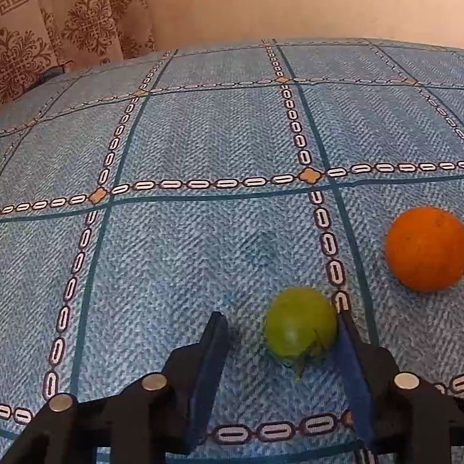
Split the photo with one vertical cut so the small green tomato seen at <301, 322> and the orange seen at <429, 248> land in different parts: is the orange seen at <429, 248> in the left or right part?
right
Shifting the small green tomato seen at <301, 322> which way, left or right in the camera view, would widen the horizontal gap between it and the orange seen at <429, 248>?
left
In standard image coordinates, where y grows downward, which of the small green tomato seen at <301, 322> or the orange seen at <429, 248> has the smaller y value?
the orange
